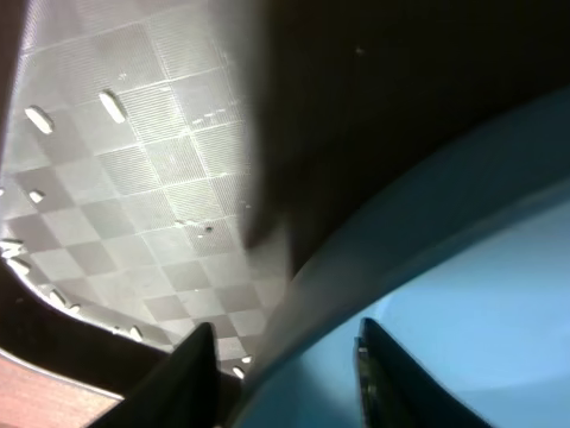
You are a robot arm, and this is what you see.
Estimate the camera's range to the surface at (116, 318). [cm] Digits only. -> 13.0
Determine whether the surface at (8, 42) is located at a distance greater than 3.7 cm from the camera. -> Yep
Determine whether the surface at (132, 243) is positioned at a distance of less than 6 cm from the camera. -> Nope
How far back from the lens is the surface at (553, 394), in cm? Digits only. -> 14.5
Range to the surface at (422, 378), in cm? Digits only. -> 6.5
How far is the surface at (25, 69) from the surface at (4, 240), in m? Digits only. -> 0.055
